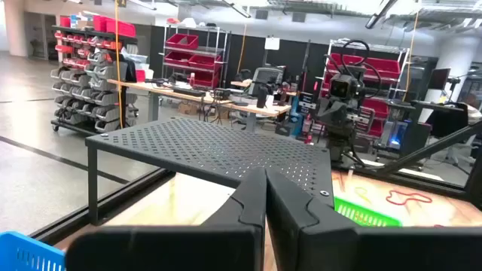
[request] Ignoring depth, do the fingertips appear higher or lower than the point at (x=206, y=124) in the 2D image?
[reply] lower
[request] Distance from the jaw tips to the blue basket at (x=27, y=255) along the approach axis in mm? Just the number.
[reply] 93
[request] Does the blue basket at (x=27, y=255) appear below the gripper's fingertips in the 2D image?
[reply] yes
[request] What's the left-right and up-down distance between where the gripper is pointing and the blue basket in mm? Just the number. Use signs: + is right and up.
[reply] [-230, -142]
